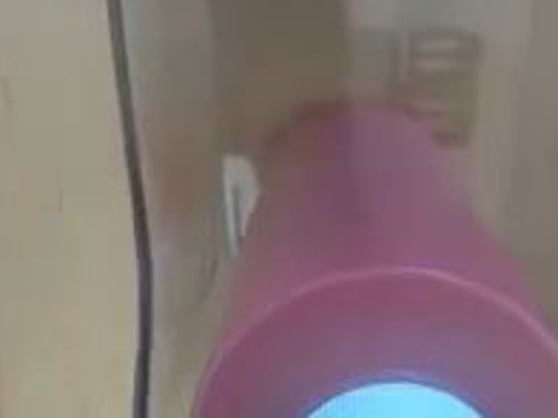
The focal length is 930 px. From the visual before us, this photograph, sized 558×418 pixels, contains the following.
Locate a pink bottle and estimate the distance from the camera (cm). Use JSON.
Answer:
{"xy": [360, 359], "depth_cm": 10.4}

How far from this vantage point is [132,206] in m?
0.244

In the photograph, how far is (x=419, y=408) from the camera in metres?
0.095

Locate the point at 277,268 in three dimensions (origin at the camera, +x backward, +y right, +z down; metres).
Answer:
(-0.118, 0.000, 0.008)

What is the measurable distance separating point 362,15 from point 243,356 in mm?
145

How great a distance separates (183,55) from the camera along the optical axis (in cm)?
23.5

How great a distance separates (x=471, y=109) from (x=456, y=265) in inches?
5.45

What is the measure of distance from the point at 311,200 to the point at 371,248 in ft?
0.128

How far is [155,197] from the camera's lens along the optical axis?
0.243 m

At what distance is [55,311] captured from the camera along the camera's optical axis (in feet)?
0.820

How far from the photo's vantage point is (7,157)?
0.788ft

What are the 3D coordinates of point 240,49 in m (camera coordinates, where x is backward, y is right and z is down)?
(-0.234, -0.009, -0.039)

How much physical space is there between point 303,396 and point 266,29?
0.474 feet

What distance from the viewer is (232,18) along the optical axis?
233 millimetres

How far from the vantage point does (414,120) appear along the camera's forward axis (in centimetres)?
23.6
